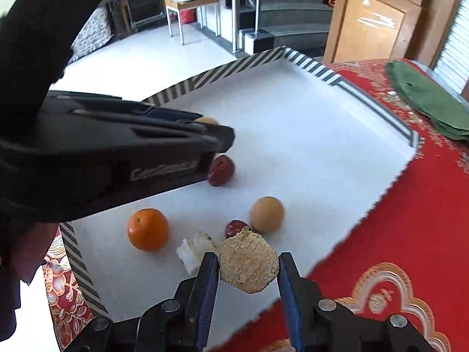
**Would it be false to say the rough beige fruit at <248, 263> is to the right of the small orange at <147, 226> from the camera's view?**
No.

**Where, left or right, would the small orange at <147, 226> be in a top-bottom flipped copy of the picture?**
Left.

